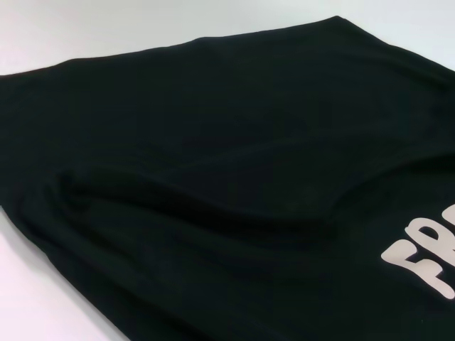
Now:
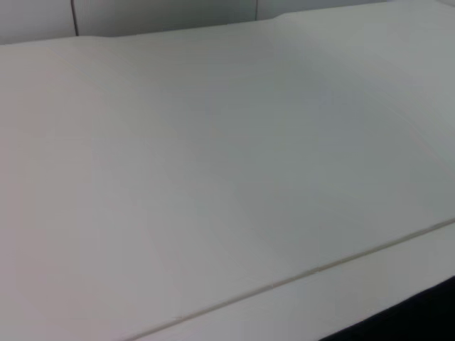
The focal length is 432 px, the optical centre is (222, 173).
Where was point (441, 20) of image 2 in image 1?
out of view
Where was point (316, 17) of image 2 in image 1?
out of view
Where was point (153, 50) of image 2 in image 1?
out of view
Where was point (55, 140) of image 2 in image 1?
out of view
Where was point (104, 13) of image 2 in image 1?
out of view
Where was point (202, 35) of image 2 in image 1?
out of view
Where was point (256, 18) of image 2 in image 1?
out of view
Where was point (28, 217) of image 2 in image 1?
out of view
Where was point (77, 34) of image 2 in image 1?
out of view
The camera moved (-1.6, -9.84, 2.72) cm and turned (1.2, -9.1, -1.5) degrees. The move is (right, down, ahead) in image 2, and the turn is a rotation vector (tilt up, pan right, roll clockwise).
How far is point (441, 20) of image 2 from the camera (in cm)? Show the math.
In image 1: out of view, so can't triangulate
Depth ≈ 85.5 cm
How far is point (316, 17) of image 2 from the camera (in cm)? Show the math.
In image 1: out of view, so can't triangulate
Depth ≈ 83.9 cm
